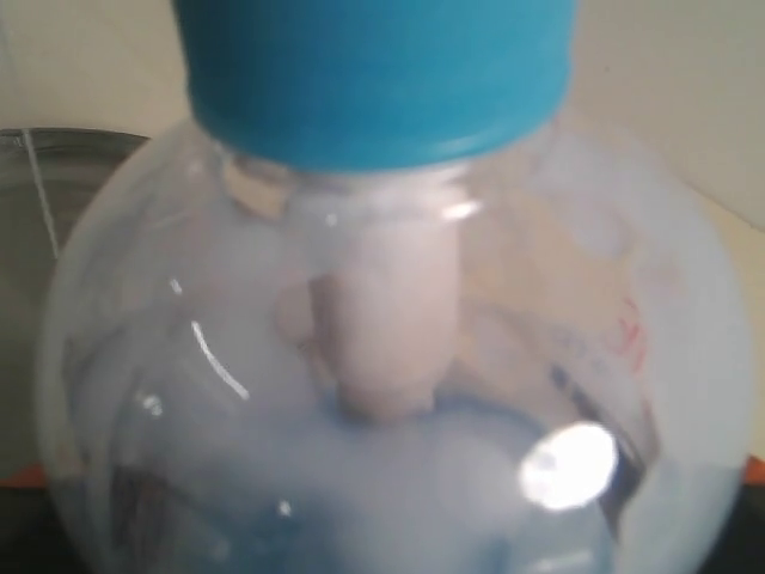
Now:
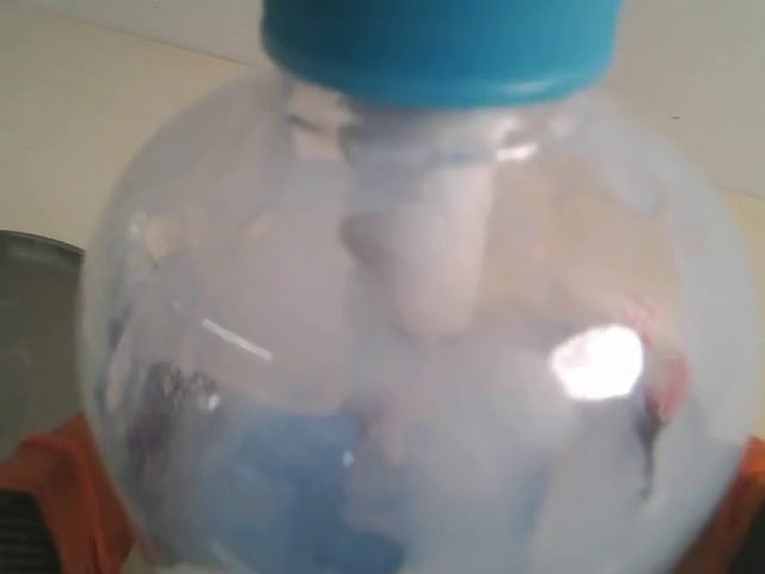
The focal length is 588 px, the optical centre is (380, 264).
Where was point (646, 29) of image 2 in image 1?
out of view
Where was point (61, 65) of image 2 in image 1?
out of view
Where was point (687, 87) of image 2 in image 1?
out of view
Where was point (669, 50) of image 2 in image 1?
out of view
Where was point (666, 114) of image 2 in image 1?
out of view
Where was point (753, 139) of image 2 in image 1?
out of view
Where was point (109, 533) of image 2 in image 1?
on the gripper
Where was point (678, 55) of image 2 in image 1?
out of view
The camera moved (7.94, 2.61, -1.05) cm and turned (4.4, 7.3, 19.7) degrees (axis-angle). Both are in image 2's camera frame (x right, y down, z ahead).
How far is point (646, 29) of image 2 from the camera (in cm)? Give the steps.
Match in image 1: out of view, so can't triangulate
Estimated depth ≈ 39.6 cm
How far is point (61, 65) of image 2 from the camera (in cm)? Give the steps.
Match in image 1: out of view, so can't triangulate
Estimated depth ≈ 55.9 cm
